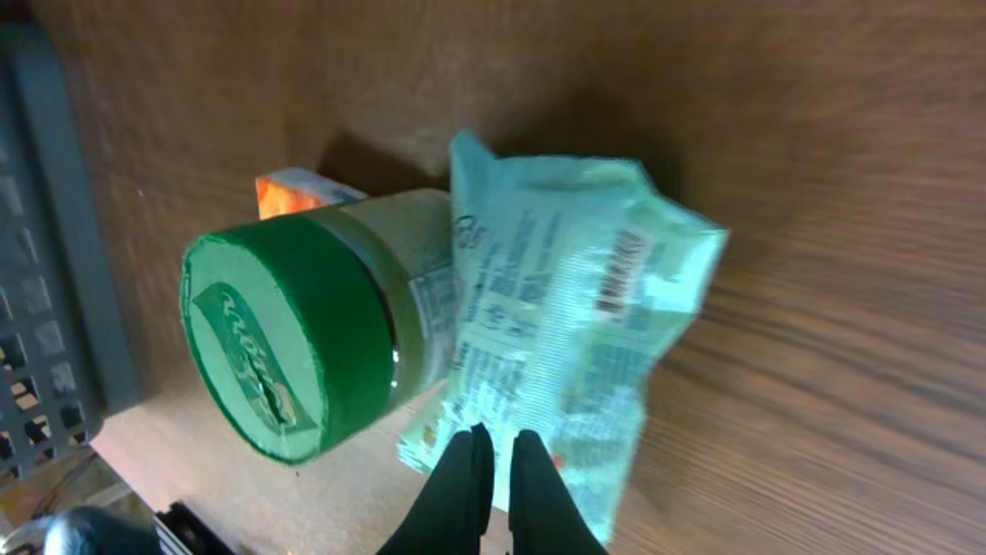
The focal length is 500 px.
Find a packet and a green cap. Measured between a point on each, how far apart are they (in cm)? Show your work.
Packet: pixel (583, 256), depth: about 12.9 cm
Green cap: pixel (285, 321), depth: about 11.9 cm
Gap in the image plane: about 7.4 cm
Depth gap = 12.9 - 11.9 = 1.0 cm
Distance = sqrt(gap in the image plane^2 + depth gap^2) = sqrt(7.4^2 + 1.0^2) = 7.5 cm
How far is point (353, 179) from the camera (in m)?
0.216
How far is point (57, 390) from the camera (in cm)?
39.6
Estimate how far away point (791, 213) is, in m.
0.126
